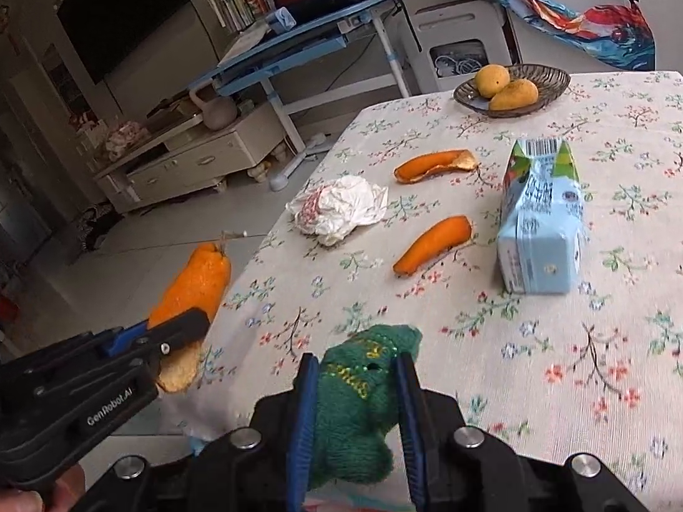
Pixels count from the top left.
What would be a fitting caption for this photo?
A black gripper works over a floral-covered table in a home.
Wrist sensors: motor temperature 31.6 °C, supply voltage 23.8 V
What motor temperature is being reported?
The motor temperature is reported as 31.6 °C.
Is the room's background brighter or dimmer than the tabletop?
The left side of the background is dimmer than the tabletop.
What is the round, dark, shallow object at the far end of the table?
A woven fruit basket
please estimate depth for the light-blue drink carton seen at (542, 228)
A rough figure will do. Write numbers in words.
nineteen centimetres
